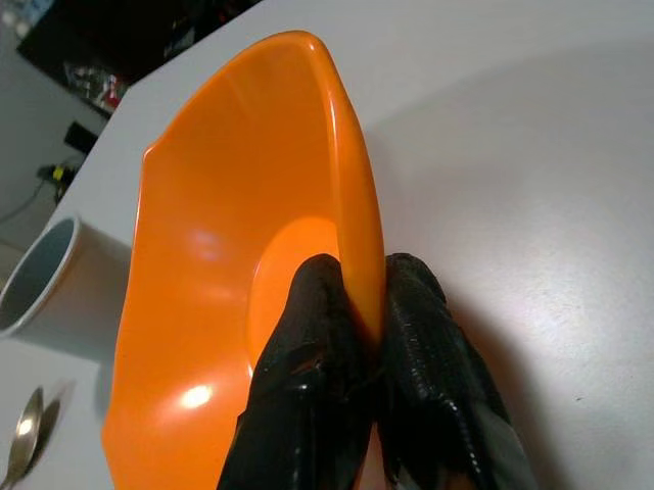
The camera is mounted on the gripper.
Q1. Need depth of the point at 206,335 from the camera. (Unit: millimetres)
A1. Its depth is about 208 mm.

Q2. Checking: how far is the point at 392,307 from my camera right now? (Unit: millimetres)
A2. About 70 mm.

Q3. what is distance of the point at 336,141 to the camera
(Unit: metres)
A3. I'd estimate 0.081 m.

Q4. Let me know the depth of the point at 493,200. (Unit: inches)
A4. Its depth is about 7.2 in.

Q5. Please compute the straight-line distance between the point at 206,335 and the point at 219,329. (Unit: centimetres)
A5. Close to 0.7 cm.

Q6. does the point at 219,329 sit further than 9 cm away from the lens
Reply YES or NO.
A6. YES

